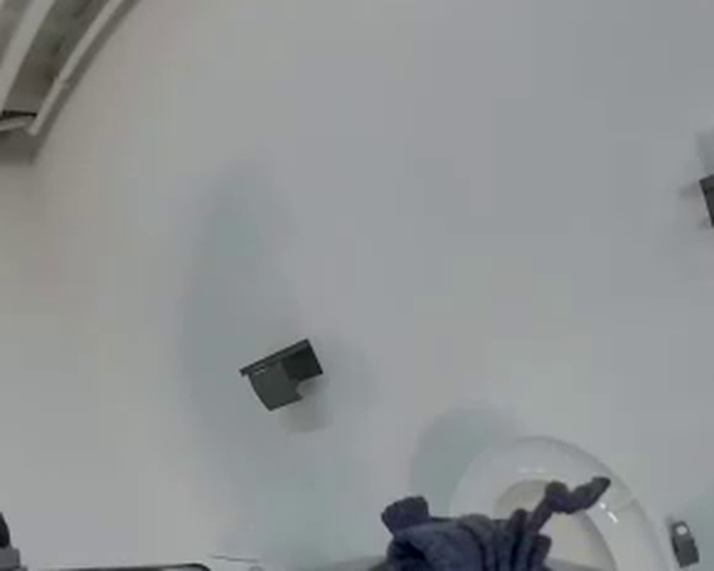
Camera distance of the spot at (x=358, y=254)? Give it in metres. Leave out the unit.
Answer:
0.899
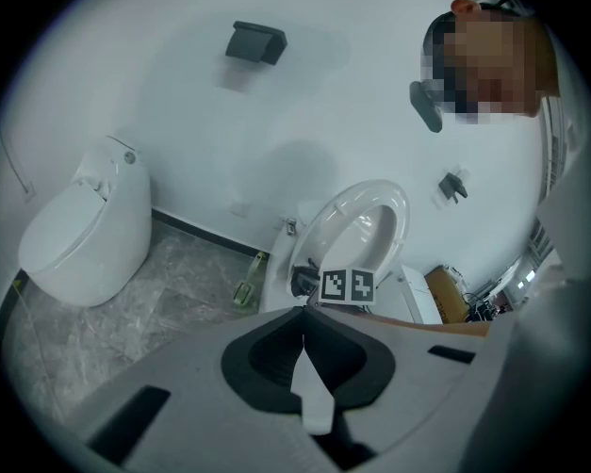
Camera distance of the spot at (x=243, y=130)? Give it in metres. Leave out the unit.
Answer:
0.484
